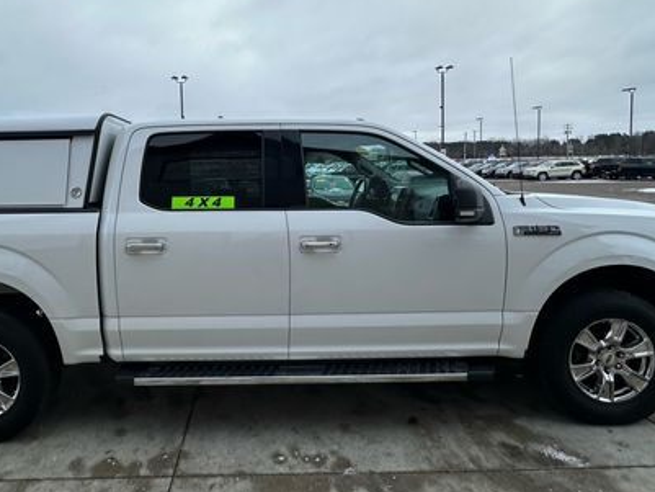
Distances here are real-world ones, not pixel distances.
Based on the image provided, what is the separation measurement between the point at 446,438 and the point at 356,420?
553mm

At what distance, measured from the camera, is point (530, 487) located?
9.83ft

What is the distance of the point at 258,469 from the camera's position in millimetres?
2983

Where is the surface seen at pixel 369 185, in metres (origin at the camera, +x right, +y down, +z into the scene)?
(0.26, -0.40, 3.36)

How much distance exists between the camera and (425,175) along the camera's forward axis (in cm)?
338

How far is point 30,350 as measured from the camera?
2996 mm

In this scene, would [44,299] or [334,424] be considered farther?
[334,424]

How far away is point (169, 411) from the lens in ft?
11.7

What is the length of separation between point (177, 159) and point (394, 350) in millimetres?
1824

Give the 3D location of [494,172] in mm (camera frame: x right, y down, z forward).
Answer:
(15899, -7454, 52346)

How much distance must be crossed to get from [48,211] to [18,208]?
0.60 feet

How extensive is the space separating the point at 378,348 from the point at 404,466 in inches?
25.5

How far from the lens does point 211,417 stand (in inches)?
138

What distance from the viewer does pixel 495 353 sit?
11.5 ft

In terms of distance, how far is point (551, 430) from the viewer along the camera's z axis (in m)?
3.56

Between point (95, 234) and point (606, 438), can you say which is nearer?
point (95, 234)

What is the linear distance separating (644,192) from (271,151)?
28086mm

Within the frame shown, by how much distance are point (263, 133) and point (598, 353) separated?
2.53m

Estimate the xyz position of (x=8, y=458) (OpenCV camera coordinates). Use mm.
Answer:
(-1900, 1261, 2947)

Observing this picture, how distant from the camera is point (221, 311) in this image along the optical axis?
314 centimetres
